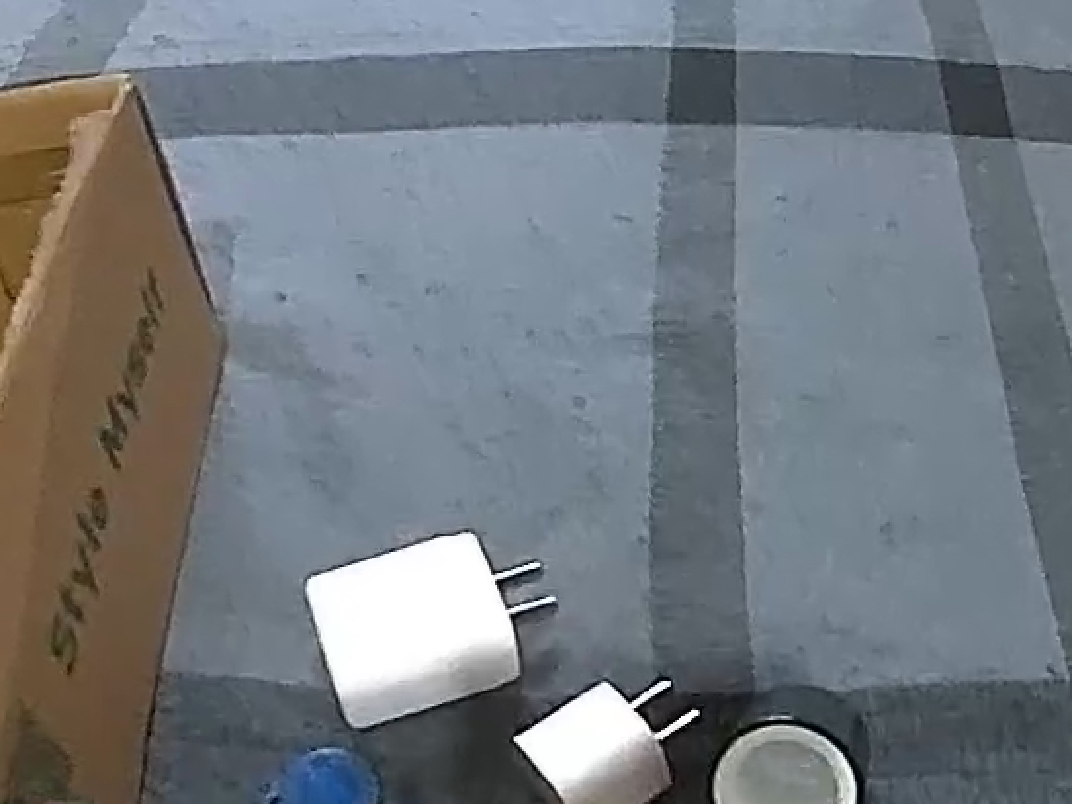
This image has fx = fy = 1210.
In the image, is the blue cap at 329,789 down or up with respect to the small white charger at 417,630? Format: JSON
=> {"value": "down"}
Is the small white charger over 7 cm across? Format: JSON
=> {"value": false}
